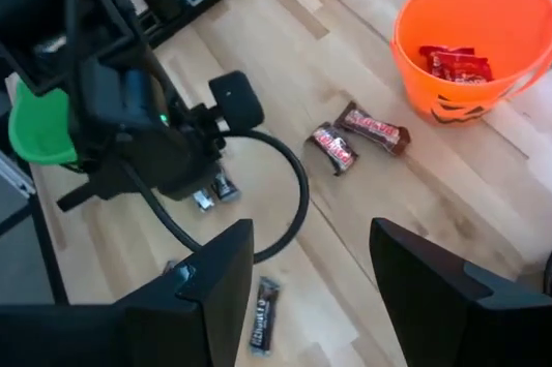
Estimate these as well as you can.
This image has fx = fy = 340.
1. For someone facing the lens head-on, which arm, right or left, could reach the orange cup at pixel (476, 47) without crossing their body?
left
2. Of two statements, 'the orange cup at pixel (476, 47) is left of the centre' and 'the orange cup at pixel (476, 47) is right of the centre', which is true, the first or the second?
the second
